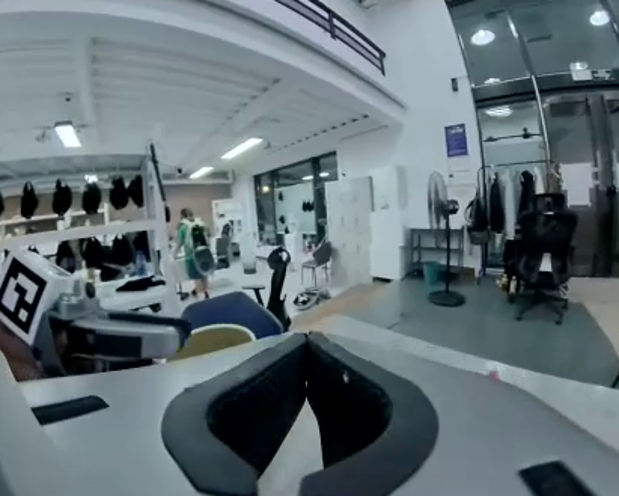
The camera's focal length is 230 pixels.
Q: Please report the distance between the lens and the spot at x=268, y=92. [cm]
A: 229.2 cm.
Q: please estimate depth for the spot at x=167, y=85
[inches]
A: 72.1 in.
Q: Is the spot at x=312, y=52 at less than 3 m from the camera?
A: Yes.
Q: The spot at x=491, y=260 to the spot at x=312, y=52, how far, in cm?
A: 350.6 cm.
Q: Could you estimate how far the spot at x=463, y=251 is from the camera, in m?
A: 2.862 m.
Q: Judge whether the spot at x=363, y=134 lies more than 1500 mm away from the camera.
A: Yes.
